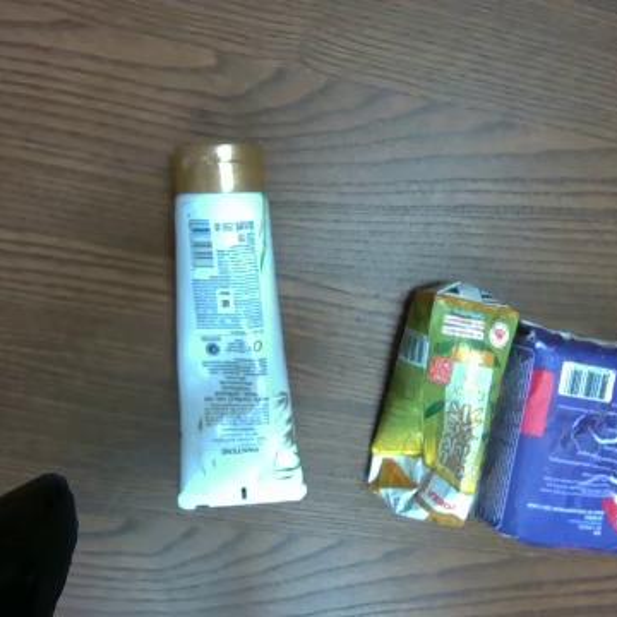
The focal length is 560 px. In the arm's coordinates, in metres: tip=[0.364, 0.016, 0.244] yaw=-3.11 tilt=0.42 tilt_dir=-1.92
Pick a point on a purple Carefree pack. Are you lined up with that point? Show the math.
Purple Carefree pack: at (607, 403)
Going straight down, the gripper lands at: (288, 336)
Error right in the picture ≈ 0.177 m
Error up in the picture ≈ -0.034 m
Picture right, in the arm's axes = (cos(yaw), sin(yaw)) = (cos(-3.11), sin(-3.11)) = (-1.000, -0.032)
Picture up, in the arm's axes = (-sin(yaw), cos(yaw)) = (0.032, -1.000)
Move = error right · picture right + error up · picture up = 0.177 · (-1.000, -0.032) + (-0.034) · (0.032, -1.000) = (-0.178, 0.028) m
New position = tip + move = (0.364, 0.016) + (-0.178, 0.028) = (0.186, 0.044) m
Distance to move = √((-0.178)² + 0.028²) = 0.180 m
Lined up (within 0.02 m)? 0.180 ≥ 0.02, so no
